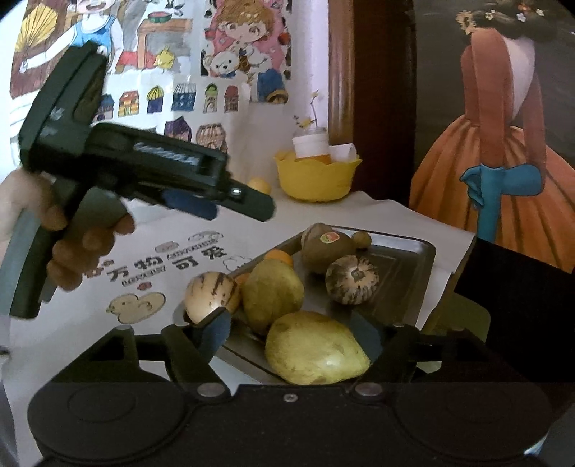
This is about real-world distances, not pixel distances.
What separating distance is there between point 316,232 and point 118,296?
10.40 inches

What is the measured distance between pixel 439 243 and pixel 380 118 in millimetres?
476

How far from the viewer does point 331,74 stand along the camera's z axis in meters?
0.60

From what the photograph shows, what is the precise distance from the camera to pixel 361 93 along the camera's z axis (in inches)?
23.98

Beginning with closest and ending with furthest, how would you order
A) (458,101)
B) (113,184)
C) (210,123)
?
1. (113,184)
2. (210,123)
3. (458,101)

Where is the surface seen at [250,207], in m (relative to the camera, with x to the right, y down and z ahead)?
(-0.026, -0.026, 0.172)

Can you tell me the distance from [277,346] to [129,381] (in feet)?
0.40

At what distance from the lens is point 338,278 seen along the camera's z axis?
24.9cm

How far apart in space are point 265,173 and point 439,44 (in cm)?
65.3

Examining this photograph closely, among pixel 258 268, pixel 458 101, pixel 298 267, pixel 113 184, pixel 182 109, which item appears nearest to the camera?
pixel 113 184

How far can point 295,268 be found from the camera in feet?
1.11

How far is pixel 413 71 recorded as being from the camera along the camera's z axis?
0.62m

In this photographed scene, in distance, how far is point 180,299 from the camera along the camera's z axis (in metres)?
0.28

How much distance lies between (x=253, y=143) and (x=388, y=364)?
2.022 ft

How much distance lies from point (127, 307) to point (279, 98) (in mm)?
587

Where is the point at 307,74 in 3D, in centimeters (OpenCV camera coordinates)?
(4.7, -48.4, 63.8)

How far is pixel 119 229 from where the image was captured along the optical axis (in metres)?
0.17

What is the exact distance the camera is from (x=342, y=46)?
538mm

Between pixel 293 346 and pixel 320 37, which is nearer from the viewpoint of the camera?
pixel 293 346

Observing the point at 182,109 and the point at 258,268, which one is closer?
the point at 258,268

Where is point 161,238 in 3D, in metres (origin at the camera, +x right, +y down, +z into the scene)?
(-0.219, -0.015, 0.419)

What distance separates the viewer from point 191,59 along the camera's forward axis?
417 millimetres

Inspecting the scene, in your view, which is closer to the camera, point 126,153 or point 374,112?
point 126,153
